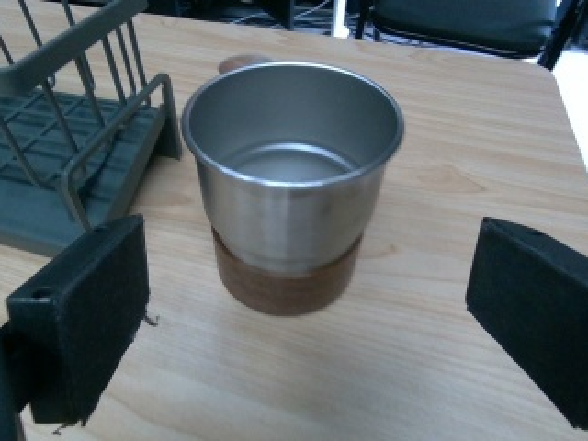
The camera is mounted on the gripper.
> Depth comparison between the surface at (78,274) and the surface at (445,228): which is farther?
It would be the surface at (445,228).
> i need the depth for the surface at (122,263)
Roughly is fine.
Around 0.08 m.
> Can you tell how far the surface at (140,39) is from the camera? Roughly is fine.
It's roughly 0.38 m from the lens.
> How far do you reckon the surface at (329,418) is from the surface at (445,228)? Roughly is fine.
It's about 0.12 m.
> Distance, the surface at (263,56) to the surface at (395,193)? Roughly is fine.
The distance is about 0.20 m.
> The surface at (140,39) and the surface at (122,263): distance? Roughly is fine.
Close to 0.37 m.
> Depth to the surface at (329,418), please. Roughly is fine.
0.15 m from the camera.
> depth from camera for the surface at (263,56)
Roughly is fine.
Somewhere near 0.36 m.
